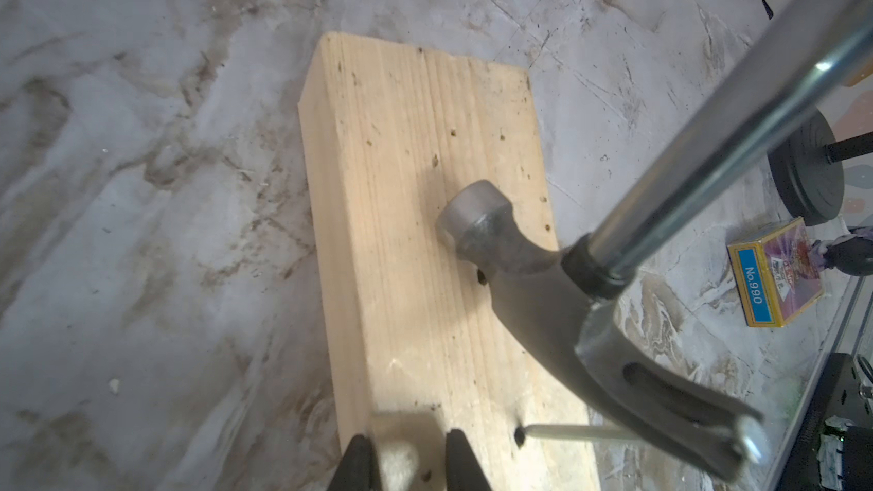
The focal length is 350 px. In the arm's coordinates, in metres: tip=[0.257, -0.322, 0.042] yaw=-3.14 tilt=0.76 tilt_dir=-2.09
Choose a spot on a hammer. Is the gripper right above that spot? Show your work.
Hammer: pixel (651, 212)
Where the gripper would land: (406, 450)
Error right in the picture ≈ 0.017 m
Error up in the picture ≈ 0.050 m
Picture right, in the arm's axes = (cos(yaw), sin(yaw)) = (cos(-3.14), sin(-3.14)) = (-1.000, -0.002)
Picture up, in the arm's axes = (-sin(yaw), cos(yaw)) = (0.002, -1.000)
Move = error right × picture right + error up × picture up = 0.017 × (-1.000, -0.002) + 0.050 × (0.002, -1.000) = (-0.017, -0.050) m
New position = tip + move = (0.257, -0.322) + (-0.017, -0.050) = (0.240, -0.372) m
Length of the move = √((-0.017)² + (-0.050)²) = 0.053 m
Lined up (within 0.02 m)? 0.053 ≥ 0.02, so no
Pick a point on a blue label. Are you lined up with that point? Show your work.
Blue label: pixel (747, 256)
Where the gripper would land: (406, 450)
Error right in the picture ≈ 0.287 m
Error up in the picture ≈ 0.076 m
Picture right, in the arm's axes = (cos(yaw), sin(yaw)) = (cos(-3.14), sin(-3.14)) = (-1.000, -0.002)
Picture up, in the arm's axes = (-sin(yaw), cos(yaw)) = (0.002, -1.000)
Move = error right × picture right + error up × picture up = 0.287 × (-1.000, -0.002) + 0.076 × (0.002, -1.000) = (-0.287, -0.077) m
New position = tip + move = (0.257, -0.322) + (-0.287, -0.077) = (-0.030, -0.399) m
Length of the move = √((-0.287)² + (-0.077)²) = 0.297 m
Lined up (within 0.02 m)? 0.297 ≥ 0.02, so no
